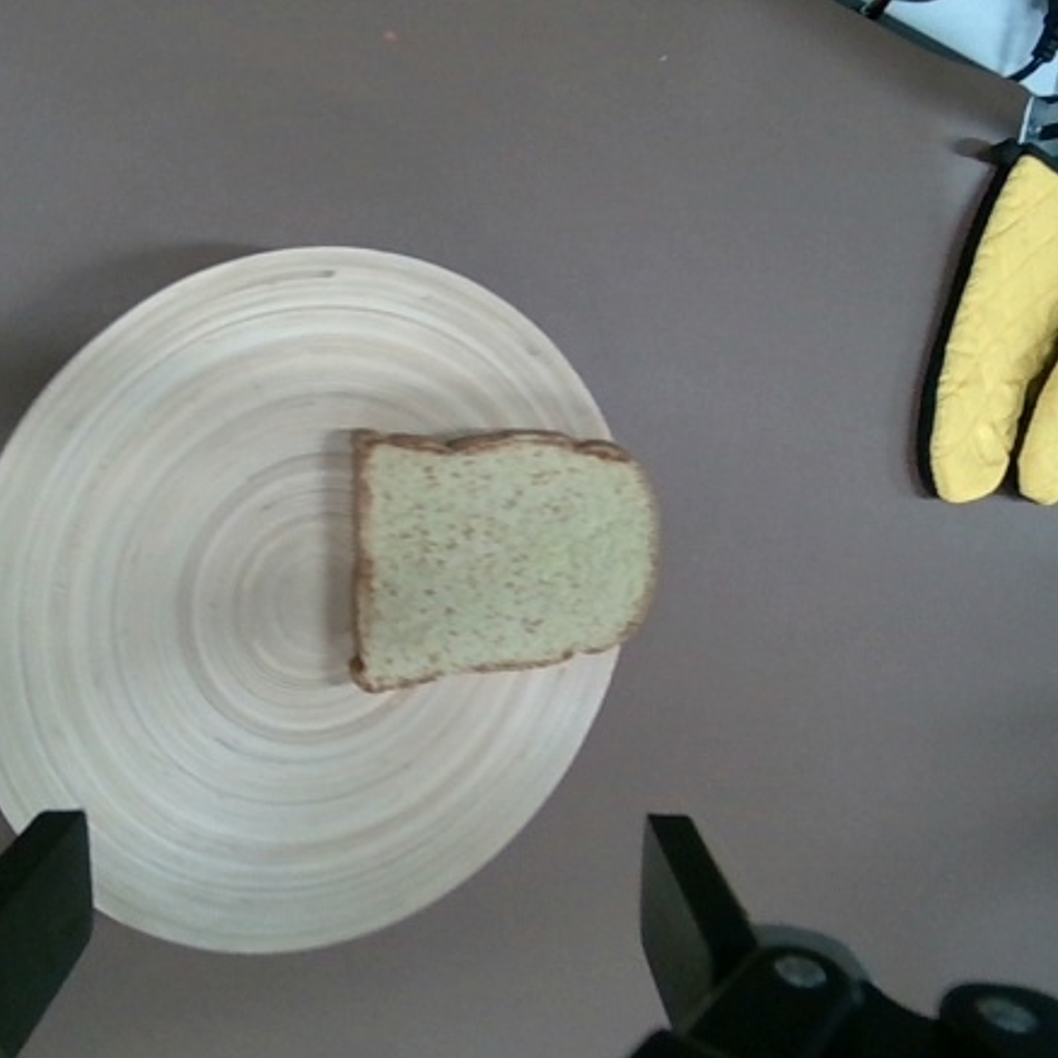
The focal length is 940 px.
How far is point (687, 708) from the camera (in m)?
0.56
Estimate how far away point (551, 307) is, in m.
0.47
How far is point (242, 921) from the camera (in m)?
0.41
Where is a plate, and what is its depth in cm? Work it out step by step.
Location: (158, 566)
Endpoints: (271, 251), (294, 949)
Apparent span = √((294 − 271)² + (949 − 251)²) = 698 px
Physical span ≈ 30.1 cm
Depth = focal length × physical span ÷ apparent span = 940 × 30.1 ÷ 698 = 40.5 cm
